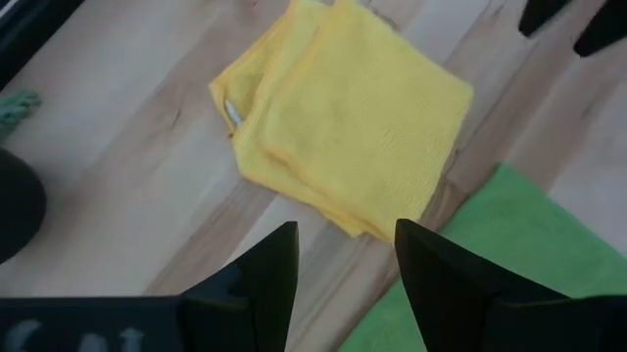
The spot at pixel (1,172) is 49 millimeters above the table.
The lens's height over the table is 250 millimeters.
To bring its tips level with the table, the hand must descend 139 millimeters.
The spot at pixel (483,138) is 0 millimeters above the table.
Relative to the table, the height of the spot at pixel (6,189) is 49 millimeters.
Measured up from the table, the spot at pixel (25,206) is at 29 millimeters.
